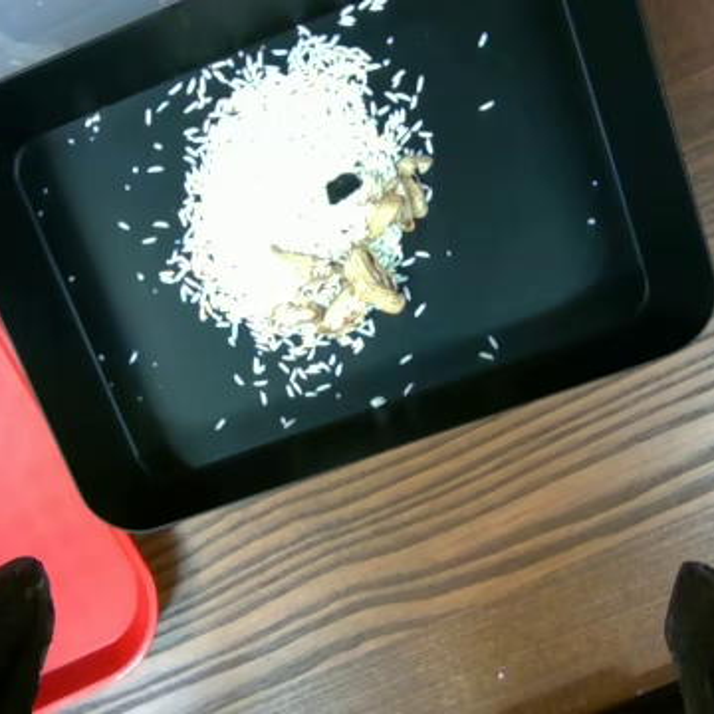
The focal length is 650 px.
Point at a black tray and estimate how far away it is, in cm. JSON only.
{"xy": [588, 290], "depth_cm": 28.2}
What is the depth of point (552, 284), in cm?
28.2
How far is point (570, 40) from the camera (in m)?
0.264
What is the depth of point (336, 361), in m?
0.291
